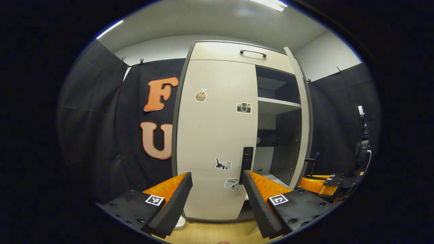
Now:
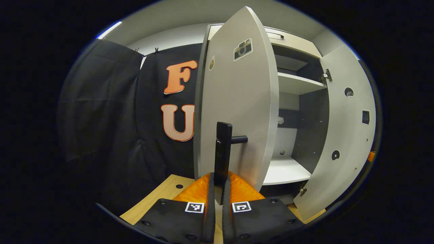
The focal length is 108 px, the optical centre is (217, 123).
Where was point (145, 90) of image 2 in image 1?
[126, 104]
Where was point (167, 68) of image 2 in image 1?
[149, 83]
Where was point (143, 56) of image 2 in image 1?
[128, 66]
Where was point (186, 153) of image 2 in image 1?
[165, 171]
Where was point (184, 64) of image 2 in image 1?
[166, 80]
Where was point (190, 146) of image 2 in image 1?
[169, 164]
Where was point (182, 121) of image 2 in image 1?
[161, 139]
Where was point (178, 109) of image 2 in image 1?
[157, 128]
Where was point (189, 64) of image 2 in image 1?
[170, 81]
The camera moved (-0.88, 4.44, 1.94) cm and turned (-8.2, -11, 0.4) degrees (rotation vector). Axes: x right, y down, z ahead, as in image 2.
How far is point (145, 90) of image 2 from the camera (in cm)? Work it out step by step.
In image 1: (126, 104)
Lens distortion: too large to triangulate
Depth by eye ≈ 72.5 cm
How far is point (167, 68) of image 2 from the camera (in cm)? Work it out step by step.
In image 1: (149, 83)
Lens distortion: too large to triangulate
Depth by eye ≈ 73.8 cm
